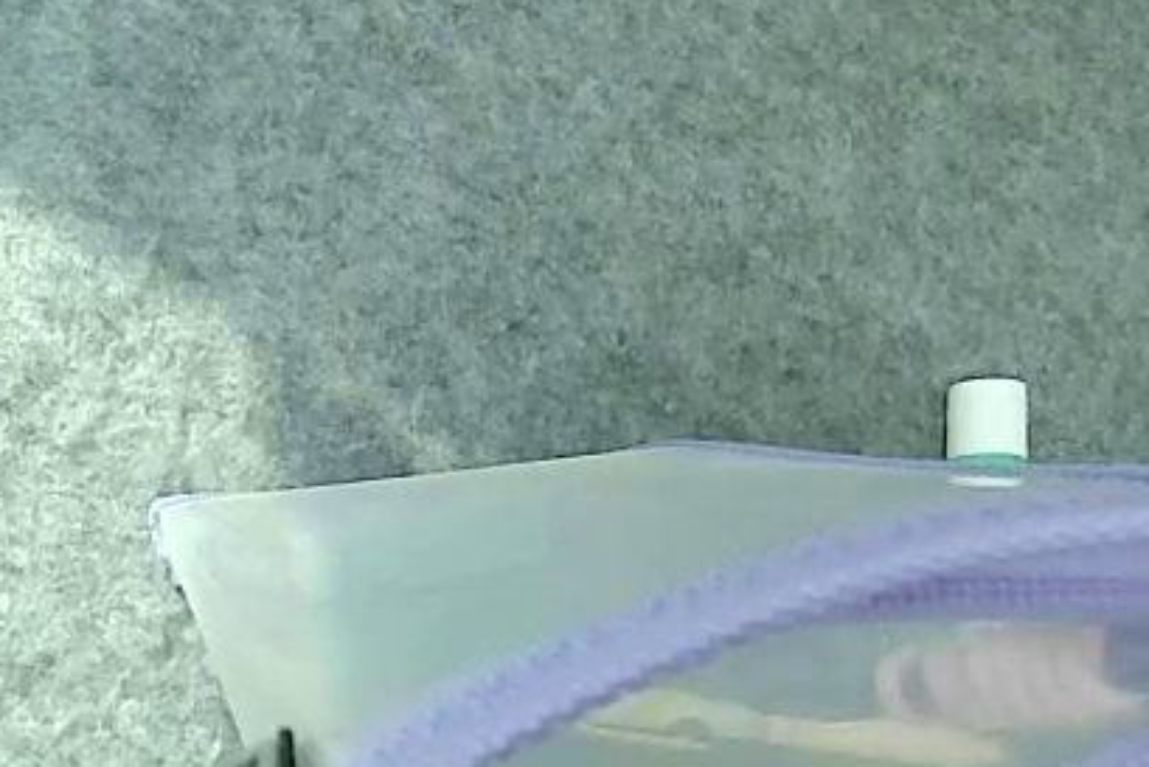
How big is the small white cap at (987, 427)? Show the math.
True span ≈ 2.2 cm
Endpoints: (987, 377), (987, 459)
Apparent span = 459 − 377 = 82 px
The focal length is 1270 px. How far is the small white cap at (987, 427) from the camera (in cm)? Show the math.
Depth = focal length × true span / apparent span = 1270 × 2.2 / 82 = 34.1 cm
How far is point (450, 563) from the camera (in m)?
0.285
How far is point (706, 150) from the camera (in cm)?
34.4
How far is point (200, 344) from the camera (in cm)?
30.3
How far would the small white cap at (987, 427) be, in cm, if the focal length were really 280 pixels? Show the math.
Depth = focal length × true span / apparent span = 280 × 2.2 / 82 = 7.5 cm
